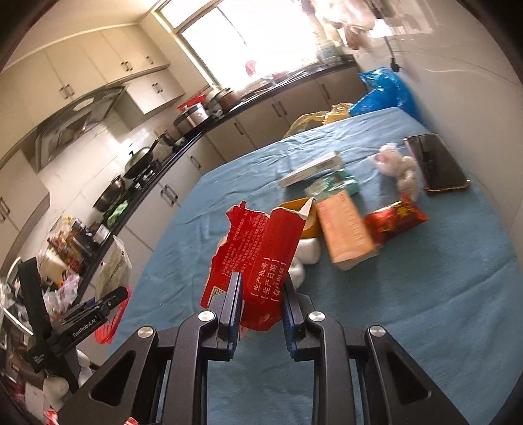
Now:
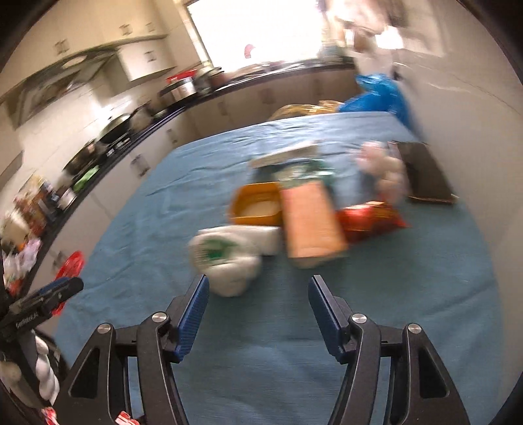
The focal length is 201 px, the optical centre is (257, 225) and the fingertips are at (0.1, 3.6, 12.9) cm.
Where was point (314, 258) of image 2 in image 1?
[351, 260]
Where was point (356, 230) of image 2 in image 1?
[385, 230]
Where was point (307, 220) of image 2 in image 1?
[340, 228]
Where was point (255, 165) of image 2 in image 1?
[286, 184]
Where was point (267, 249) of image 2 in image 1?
[309, 259]
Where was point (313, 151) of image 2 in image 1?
[335, 162]
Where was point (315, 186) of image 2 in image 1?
[344, 195]
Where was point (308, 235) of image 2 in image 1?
[343, 241]
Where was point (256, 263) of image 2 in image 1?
[299, 272]
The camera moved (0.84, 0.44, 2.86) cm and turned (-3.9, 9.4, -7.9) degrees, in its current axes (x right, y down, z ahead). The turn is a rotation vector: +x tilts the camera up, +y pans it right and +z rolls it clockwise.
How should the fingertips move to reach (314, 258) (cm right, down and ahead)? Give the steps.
Same point in image 1: (351, 260)
Lens distortion: small
Without the rotation = (351, 260) rotated by (3.9, -9.4, 7.9) degrees = (308, 254)
Shift in x = 308 − 314 = -6 px, too small to triangulate
Estimated depth ≈ 17.3 cm
Right of the camera ≈ 5.1 cm
Down from the camera ≈ 2.9 cm
From the fingertips = (right, down, depth) − fingertips = (5.1, 2.9, 17.3) − (0.1, 3.6, 12.9) = (5.0, -0.7, 4.4) cm
If I closed now, would that point be between the fingertips? no
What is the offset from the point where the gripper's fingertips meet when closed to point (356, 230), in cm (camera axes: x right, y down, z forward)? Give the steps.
Same point in image 1: (385, 230)
Lens distortion: too large to triangulate
Estimated depth ≈ 17.8 cm
Right of the camera ≈ 9.6 cm
Down from the camera ≈ 0.5 cm
From the fingertips = (right, down, depth) − fingertips = (9.6, 0.5, 17.8) − (0.1, 3.6, 12.9) = (9.5, -3.1, 4.9) cm
If I closed now, would that point be between the fingertips? no
